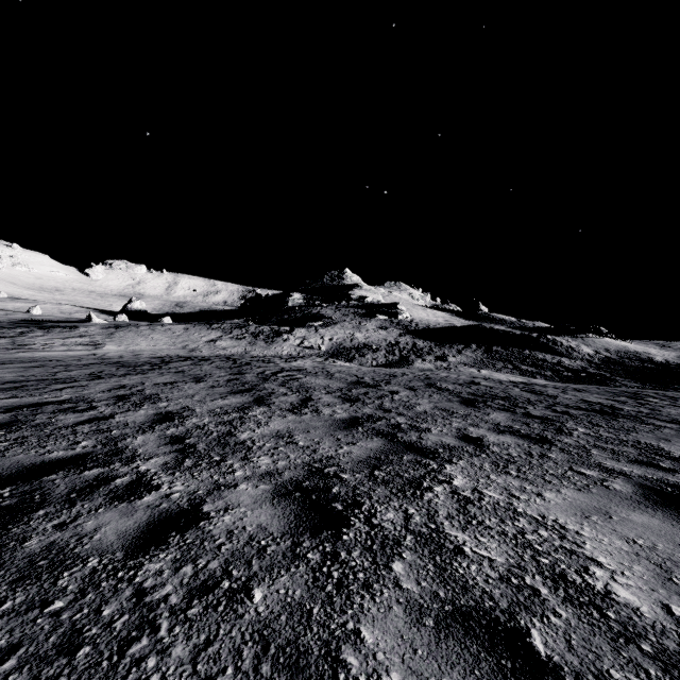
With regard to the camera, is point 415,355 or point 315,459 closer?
point 315,459

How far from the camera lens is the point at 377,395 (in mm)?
9250

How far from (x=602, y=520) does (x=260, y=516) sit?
2.54 metres

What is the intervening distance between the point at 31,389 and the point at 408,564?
9.67 metres

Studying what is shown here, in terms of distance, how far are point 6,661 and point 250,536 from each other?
44.3 inches

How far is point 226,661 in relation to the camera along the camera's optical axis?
1.25m

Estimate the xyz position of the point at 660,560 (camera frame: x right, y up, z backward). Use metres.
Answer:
(1.90, -1.31, -2.02)

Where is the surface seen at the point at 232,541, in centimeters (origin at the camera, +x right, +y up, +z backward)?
(-67, -124, -210)

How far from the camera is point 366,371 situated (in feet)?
55.2

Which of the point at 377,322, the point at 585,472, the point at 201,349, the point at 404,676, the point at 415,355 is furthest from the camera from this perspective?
the point at 377,322

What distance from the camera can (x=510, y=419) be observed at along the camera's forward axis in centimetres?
679

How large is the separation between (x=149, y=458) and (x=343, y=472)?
2140mm

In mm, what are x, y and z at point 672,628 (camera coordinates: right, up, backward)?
(1422, -1235, -1456)

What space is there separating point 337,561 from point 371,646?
0.59 m

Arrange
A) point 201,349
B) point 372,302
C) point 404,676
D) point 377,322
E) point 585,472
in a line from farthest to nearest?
1. point 372,302
2. point 377,322
3. point 201,349
4. point 585,472
5. point 404,676

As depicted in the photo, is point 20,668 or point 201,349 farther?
point 201,349

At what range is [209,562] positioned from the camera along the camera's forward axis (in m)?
1.88

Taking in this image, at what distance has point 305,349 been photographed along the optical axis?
3003 centimetres

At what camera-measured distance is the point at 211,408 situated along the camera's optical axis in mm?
6641

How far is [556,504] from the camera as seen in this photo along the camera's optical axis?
9.22 feet

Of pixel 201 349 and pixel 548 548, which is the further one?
pixel 201 349

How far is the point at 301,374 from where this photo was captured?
44.4ft

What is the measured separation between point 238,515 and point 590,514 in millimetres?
2680
